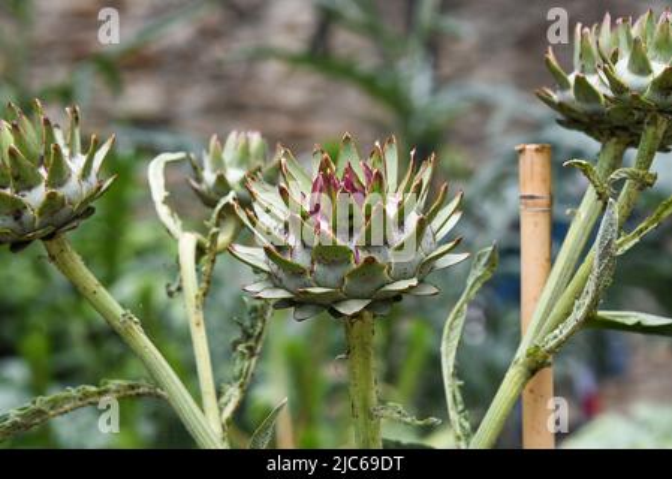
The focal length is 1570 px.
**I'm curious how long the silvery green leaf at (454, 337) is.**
I'd guess 8.9 centimetres.

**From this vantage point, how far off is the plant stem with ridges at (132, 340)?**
Roughly 69.4 centimetres.

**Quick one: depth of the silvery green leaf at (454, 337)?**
72.5 centimetres, roughly.

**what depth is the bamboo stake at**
I'd estimate 76.0 centimetres.

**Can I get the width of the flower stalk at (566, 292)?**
1.4 centimetres

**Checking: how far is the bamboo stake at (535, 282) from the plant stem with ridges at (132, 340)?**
About 19.9 centimetres apart.

